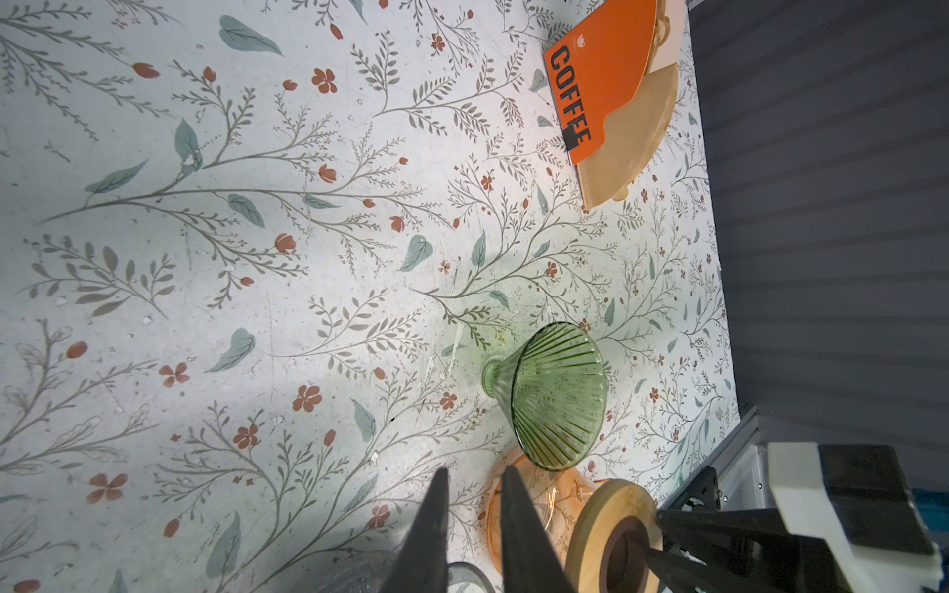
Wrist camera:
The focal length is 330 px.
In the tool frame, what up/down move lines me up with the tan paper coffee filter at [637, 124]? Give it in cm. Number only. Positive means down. -8.3
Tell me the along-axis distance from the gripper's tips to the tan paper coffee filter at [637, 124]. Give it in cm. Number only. 27.5
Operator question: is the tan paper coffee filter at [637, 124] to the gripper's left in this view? No.
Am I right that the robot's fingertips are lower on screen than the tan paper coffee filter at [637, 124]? Yes.
